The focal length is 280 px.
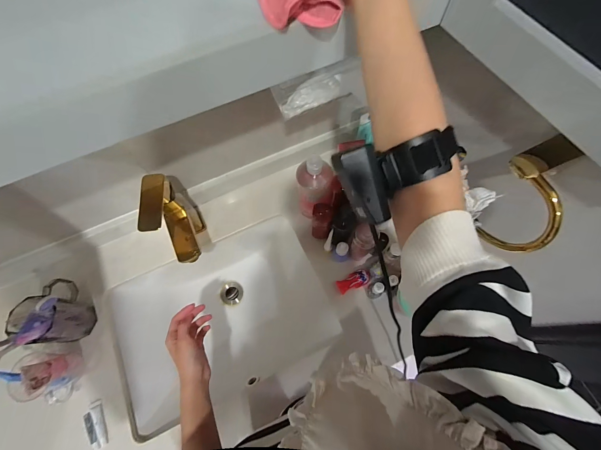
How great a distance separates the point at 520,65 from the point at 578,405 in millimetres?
315

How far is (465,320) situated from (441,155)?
12.4 cm

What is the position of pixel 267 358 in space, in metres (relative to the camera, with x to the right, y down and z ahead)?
(-0.072, 0.291, 0.603)

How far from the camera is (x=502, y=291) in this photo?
7.89 inches

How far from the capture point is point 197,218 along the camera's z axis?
24.91 inches

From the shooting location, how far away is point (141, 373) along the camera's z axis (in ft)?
2.010

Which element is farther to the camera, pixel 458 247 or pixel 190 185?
pixel 190 185

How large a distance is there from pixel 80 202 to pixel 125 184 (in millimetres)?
84

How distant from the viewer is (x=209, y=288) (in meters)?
0.743

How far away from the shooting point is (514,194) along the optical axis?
43.3 centimetres

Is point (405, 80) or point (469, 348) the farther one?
point (405, 80)

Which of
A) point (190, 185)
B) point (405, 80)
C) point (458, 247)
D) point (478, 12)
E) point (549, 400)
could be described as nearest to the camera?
point (549, 400)

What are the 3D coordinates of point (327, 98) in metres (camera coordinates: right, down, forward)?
(0.040, -0.191, 0.425)

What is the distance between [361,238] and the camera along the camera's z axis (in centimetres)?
49.4

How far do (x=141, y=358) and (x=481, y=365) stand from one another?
0.685m

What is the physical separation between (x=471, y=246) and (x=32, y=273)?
32.04 inches

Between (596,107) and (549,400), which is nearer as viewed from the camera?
(549,400)

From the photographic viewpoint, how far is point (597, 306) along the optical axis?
384mm

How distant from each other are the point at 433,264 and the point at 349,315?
15.33 inches

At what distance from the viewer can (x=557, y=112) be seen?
0.281 meters

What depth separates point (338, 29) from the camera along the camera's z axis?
0.989 ft

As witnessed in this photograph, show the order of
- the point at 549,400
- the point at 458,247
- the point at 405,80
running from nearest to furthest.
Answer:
the point at 549,400 < the point at 458,247 < the point at 405,80

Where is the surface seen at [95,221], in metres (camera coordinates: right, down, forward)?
(-0.411, -0.005, 0.569)
